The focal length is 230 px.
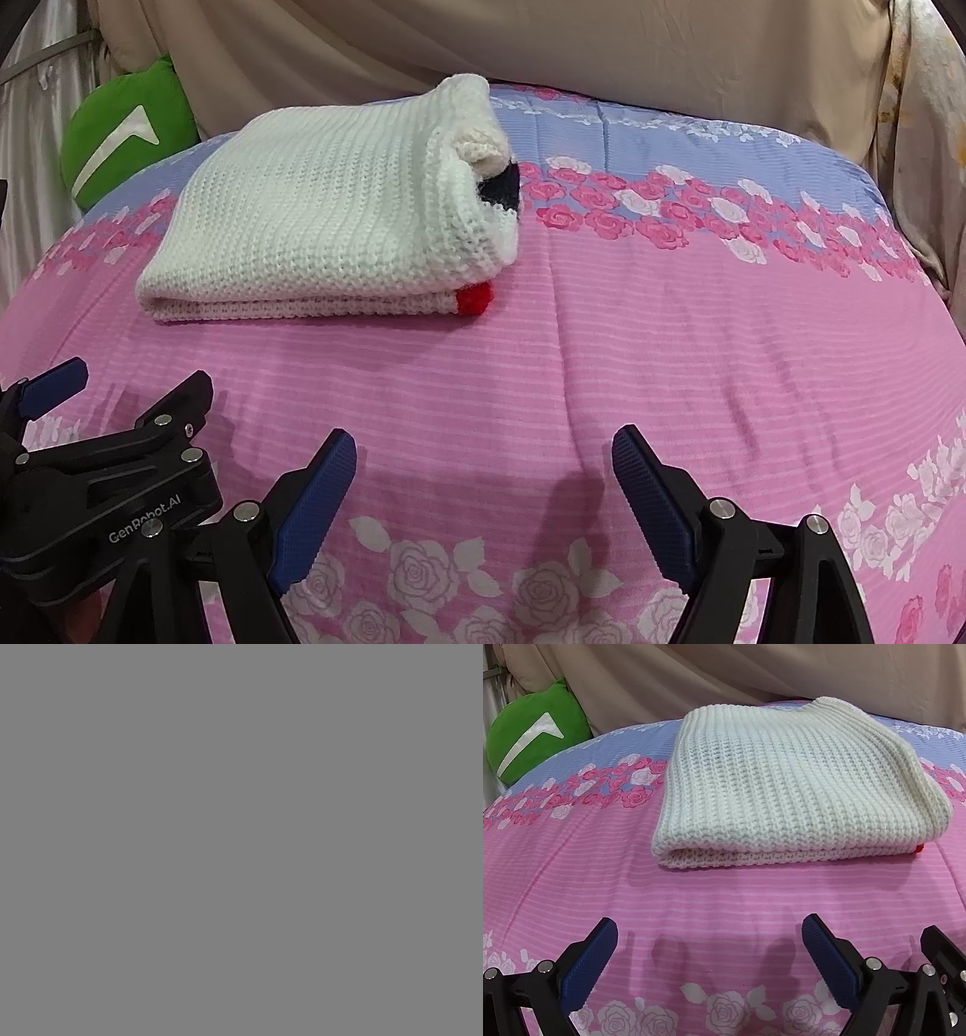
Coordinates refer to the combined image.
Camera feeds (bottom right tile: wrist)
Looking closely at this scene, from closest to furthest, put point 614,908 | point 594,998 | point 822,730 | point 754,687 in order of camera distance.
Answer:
point 594,998 < point 614,908 < point 822,730 < point 754,687

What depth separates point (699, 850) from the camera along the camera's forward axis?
6.26 inches

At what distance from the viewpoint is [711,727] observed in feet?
0.629

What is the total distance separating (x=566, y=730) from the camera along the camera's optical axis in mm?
508

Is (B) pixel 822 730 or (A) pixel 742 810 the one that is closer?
(A) pixel 742 810

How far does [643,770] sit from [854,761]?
0.838ft

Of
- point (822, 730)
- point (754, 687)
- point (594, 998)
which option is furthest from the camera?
point (754, 687)

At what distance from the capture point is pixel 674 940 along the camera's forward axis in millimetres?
133

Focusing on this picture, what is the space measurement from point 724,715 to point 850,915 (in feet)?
0.695

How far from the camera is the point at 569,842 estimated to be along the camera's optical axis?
206 millimetres

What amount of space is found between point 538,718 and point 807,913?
2.571 feet

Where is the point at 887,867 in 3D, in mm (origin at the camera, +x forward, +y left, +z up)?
(150, -132, -20)

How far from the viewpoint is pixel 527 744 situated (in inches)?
17.65

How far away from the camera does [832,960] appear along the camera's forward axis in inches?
3.01

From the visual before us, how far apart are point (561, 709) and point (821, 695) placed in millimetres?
707

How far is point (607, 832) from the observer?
0.210m

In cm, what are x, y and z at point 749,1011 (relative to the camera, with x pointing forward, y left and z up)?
(9.9, -1.5, -9.2)

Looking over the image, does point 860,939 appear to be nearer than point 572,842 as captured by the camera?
Yes

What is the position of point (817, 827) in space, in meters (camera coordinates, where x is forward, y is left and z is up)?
(0.135, -0.058, 0.008)

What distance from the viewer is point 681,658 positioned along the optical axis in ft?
1.356

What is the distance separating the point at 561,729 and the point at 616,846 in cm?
58.9

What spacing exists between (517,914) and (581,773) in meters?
0.265

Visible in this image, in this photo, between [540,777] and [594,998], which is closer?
[594,998]
